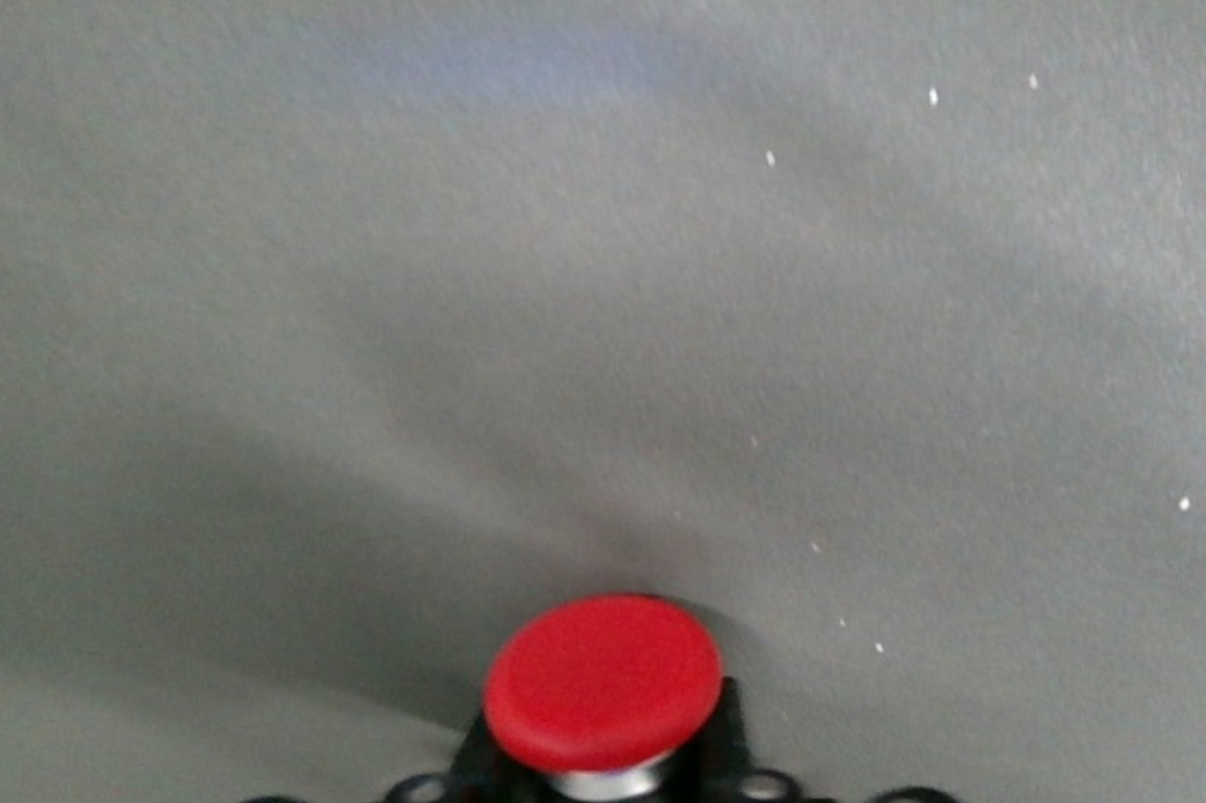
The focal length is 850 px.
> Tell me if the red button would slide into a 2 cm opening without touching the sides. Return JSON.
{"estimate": false}
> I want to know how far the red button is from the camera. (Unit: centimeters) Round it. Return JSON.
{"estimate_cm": 13}
